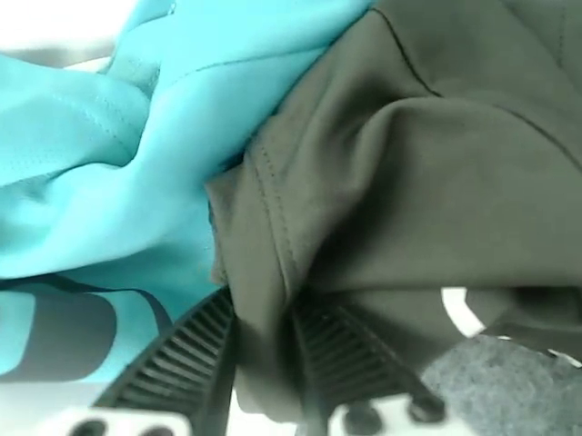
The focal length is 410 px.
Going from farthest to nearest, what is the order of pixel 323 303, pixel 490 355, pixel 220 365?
pixel 490 355
pixel 323 303
pixel 220 365

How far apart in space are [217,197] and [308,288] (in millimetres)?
37

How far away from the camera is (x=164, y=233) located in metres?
0.128

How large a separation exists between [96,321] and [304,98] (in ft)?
0.288

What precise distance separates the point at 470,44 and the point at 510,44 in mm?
12

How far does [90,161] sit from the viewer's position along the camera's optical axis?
12.1cm

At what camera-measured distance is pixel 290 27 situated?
10.8cm

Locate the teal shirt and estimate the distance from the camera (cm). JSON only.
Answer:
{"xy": [110, 136], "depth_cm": 12.3}

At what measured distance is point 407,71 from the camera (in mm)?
117

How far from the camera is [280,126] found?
11.3 cm

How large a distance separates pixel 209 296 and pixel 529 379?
16.1 centimetres

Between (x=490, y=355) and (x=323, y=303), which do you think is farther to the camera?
(x=490, y=355)

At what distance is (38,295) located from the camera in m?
0.118

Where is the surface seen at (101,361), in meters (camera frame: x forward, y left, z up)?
(0.119, 0.055, -0.041)

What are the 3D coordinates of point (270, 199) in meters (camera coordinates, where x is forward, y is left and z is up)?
(0.111, 0.005, 0.005)

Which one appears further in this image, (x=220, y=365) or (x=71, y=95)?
(x=71, y=95)

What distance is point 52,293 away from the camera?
12.1 cm

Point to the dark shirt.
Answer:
(409,182)

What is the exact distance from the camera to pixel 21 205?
12.0cm
